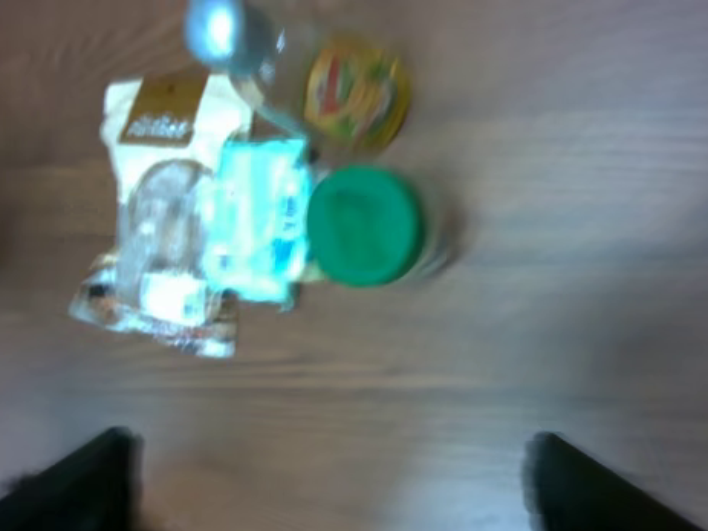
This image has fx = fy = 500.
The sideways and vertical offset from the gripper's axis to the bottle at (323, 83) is 1.2 cm left and 5.5 cm up.
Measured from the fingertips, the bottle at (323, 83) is 19.9 cm away.
